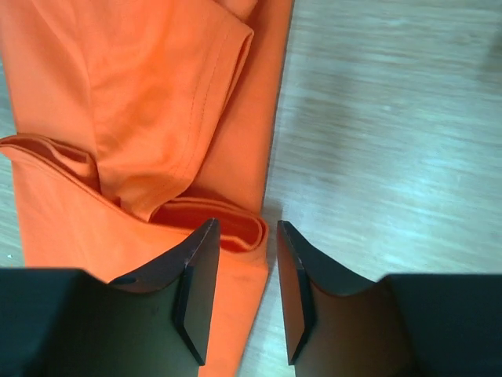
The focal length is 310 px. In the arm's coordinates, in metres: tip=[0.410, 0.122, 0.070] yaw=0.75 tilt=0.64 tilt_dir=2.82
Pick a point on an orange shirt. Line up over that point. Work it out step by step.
Orange shirt: at (141, 94)
Spot straight below the gripper: (277, 190)
Error right in the picture ≈ -0.088 m
Error up in the picture ≈ 0.059 m
Picture right, in the arm's axes = (cos(yaw), sin(yaw)) = (cos(0.75), sin(0.75)) = (0.732, 0.682)
Picture up, in the arm's axes = (-sin(yaw), cos(yaw)) = (-0.682, 0.732)
Move = error right * picture right + error up * picture up = -0.088 * (0.732, 0.682) + 0.059 * (-0.682, 0.732) = (-0.105, -0.017) m
Goal = tip + move = (0.410, 0.122) + (-0.105, -0.017) = (0.305, 0.105) m
Distance to move = sqrt((-0.105)^2 + (-0.017)^2) = 0.106 m
Lined up before the move (within 0.02 m)? 0.106 >= 0.02, so no
